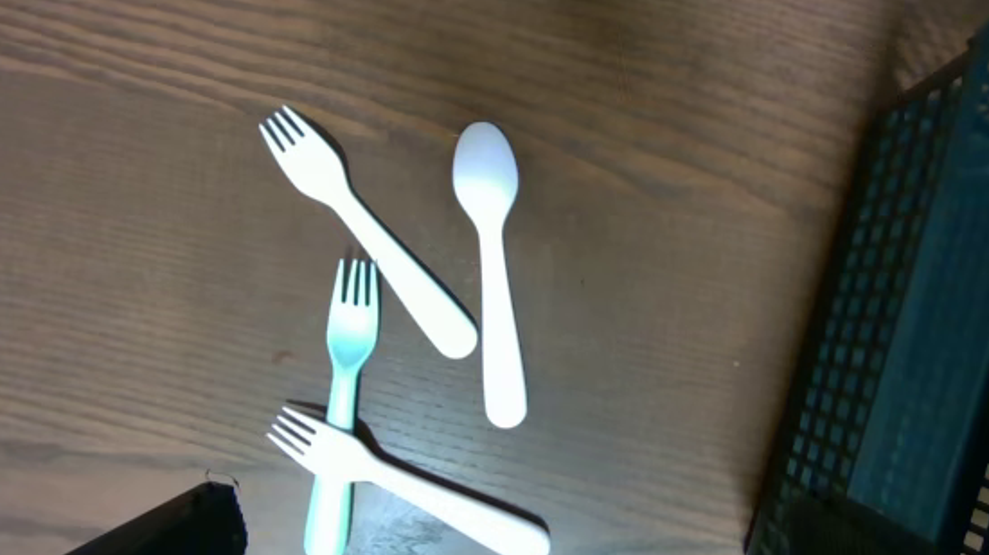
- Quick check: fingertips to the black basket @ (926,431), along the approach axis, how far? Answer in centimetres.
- 18.7 centimetres.
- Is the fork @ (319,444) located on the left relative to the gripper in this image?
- Yes.
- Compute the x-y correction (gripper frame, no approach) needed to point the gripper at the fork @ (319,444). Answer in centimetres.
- Left 9.7 centimetres; down 12.3 centimetres.
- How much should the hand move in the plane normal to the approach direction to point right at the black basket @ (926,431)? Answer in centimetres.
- Right 23.2 centimetres; down 12.9 centimetres.
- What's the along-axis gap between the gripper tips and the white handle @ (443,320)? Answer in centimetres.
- 20.2 centimetres.
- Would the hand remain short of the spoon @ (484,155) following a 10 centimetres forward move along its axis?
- Yes.
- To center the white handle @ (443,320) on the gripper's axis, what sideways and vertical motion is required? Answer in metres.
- Left 0.033 metres; down 0.068 metres.
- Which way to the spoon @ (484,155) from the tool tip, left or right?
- Left.
